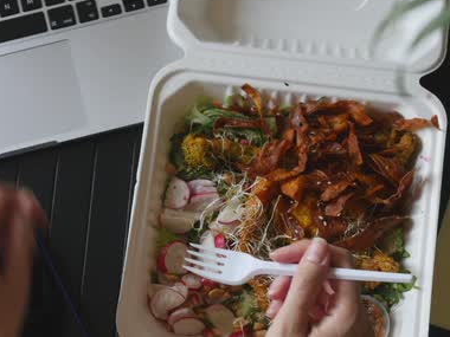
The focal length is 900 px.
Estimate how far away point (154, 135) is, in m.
0.698
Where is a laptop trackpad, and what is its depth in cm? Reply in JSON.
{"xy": [15, 98], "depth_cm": 75.5}
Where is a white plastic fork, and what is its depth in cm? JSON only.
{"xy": [252, 267], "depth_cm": 67.0}
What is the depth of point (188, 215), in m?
0.713
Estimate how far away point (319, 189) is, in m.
0.701
